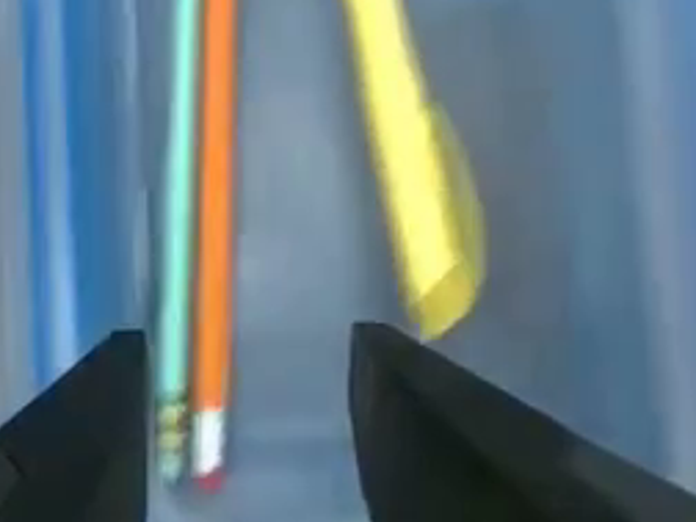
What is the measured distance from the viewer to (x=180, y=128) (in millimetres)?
224

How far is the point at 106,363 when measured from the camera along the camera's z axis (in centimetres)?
9.1

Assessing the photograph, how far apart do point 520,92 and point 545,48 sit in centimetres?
1.2

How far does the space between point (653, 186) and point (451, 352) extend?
0.059m

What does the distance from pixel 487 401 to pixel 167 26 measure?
16.8cm

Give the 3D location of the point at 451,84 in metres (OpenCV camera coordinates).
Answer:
(0.024, -0.044, 0.228)

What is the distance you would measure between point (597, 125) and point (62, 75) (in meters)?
0.127

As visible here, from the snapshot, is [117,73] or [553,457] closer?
[553,457]

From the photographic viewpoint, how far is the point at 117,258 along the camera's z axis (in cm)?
21.6

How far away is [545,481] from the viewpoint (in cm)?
7.3

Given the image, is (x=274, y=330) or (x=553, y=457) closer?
(x=553, y=457)

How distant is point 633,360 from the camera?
0.729ft

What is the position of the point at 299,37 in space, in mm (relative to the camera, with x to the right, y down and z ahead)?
(-13, -57, 229)

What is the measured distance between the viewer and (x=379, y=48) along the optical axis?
0.217m

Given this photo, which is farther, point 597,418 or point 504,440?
point 597,418

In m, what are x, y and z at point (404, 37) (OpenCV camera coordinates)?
(0.013, -0.056, 0.228)

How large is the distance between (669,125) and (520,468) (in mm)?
163

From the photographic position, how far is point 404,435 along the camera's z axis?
0.296 feet

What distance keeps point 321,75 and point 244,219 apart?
4.1cm

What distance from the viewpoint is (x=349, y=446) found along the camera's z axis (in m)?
0.224

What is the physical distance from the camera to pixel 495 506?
74 millimetres
